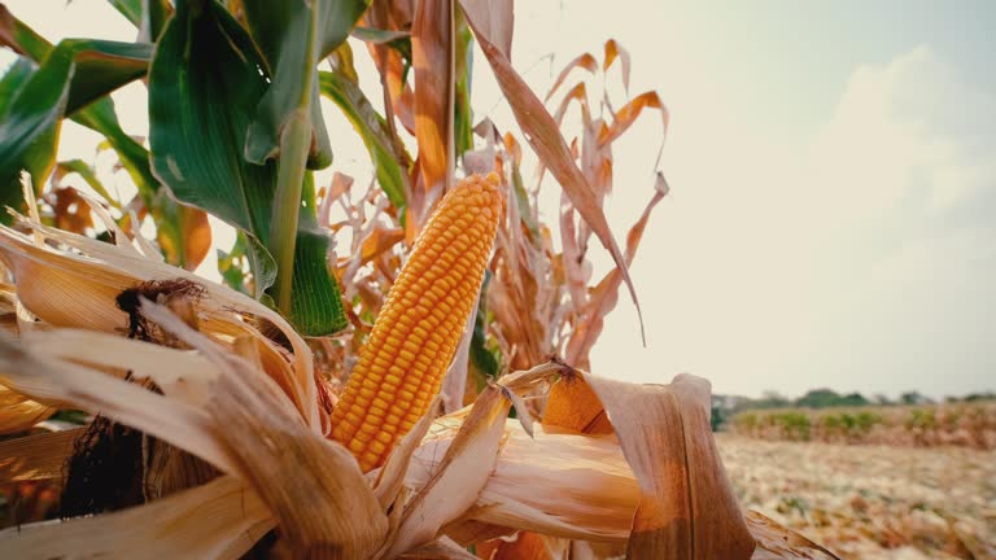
### How much more distant from the viewpoint is the corn cob at (419, 324) than the spot at pixel (694, 454)?
(1) 2.2 inches (2) 4.4 inches
1

### How much more distant from the viewpoint is the sunlit leaf blade at (368, 132) than the spot at pixel (221, 78)?
(1) 8.8 inches (2) 3.0 inches (3) 5.1 inches (4) 15.1 inches
3

### Farther one, the dried husk leaf at (455, 473) or the spot at pixel (440, 263)?
(1) the dried husk leaf at (455, 473) (2) the spot at pixel (440, 263)
2

